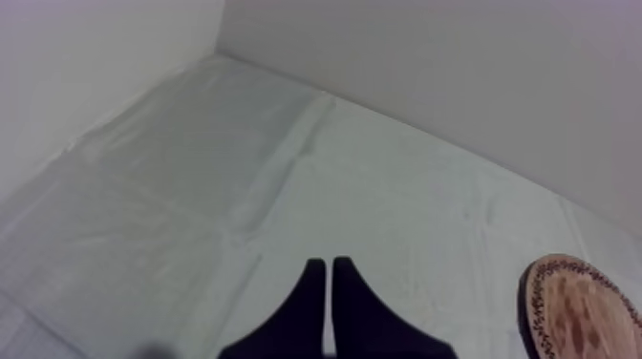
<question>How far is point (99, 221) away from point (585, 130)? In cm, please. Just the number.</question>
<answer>72.8</answer>
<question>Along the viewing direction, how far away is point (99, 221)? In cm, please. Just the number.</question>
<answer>32.4</answer>
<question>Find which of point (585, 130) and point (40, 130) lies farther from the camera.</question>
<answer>point (585, 130)</answer>
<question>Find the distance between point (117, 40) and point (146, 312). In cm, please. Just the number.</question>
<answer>34.7</answer>
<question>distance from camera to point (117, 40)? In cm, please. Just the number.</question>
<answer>40.5</answer>
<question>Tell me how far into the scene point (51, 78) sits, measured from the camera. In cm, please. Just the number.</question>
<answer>32.6</answer>
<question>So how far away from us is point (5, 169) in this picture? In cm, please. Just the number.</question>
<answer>29.5</answer>
